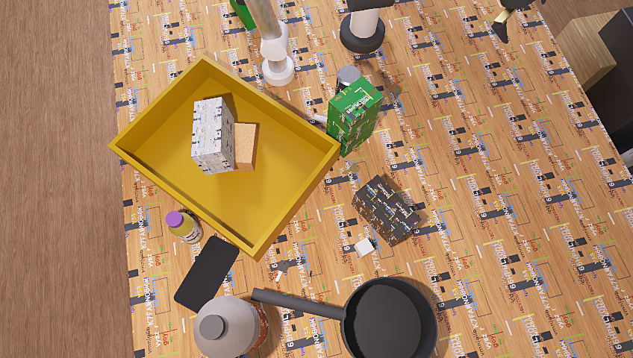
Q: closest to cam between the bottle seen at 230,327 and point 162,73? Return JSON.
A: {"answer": "bottle seen at 230,327"}
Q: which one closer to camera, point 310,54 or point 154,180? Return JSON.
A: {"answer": "point 154,180"}
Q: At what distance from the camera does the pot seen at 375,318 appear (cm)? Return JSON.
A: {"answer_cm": 78.8}
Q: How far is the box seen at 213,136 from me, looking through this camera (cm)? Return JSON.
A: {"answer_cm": 76.9}
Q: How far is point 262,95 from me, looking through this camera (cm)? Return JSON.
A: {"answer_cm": 88.6}
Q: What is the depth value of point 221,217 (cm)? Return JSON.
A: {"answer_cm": 85.8}
